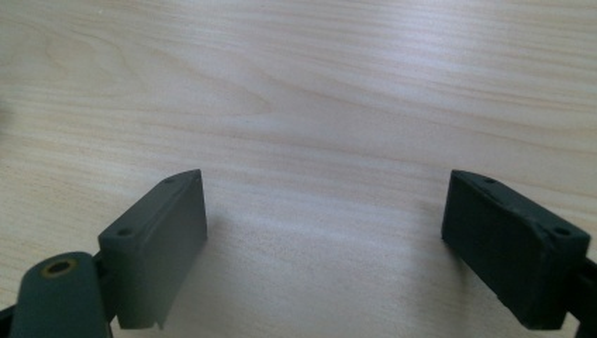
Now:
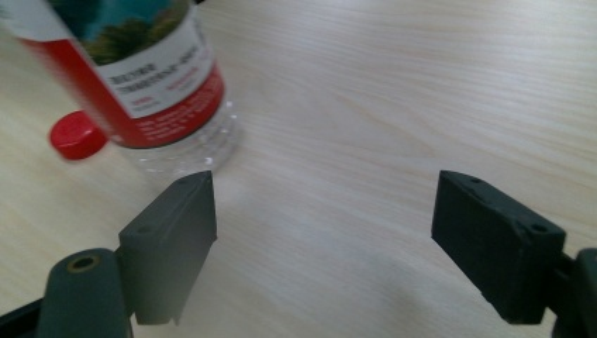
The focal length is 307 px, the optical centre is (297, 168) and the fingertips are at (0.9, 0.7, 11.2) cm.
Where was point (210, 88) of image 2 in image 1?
out of view
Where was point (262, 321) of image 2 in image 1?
out of view
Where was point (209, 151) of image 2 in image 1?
out of view
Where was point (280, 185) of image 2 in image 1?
[60, 179]
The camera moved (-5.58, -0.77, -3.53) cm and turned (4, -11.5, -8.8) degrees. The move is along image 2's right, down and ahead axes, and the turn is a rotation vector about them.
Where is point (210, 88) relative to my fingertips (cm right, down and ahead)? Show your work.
Match in image 1: out of view, so can't triangulate
Depth ≈ 13.5 cm
Right of the camera = (x - centre x) × depth / focal length = (210 - 297) × 13.5 / 307 = -3.8 cm
Down from the camera = (y - centre y) × depth / focal length = (88 - 168) × 13.5 / 307 = -3.5 cm
From the fingertips = (right, down, depth) - fingertips = (-3.8, -3.5, 13.5) - (0.9, 0.7, 11.2) = (-4.7, -4.2, 2.3) cm
Between the fingers? no
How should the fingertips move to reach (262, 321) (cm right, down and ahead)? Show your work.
Match in image 1: out of view, so can't triangulate
Depth ≈ 12.8 cm
Right of the camera = (x - centre x) × depth / focal length = (262 - 297) × 12.8 / 307 = -1.5 cm
Down from the camera = (y - centre y) × depth / focal length = (321 - 168) × 12.8 / 307 = 6.4 cm
From the fingertips = (right, down, depth) - fingertips = (-1.5, 6.4, 12.8) - (0.9, 0.7, 11.2) = (-2.4, 5.7, 1.6) cm
Between the fingers? no
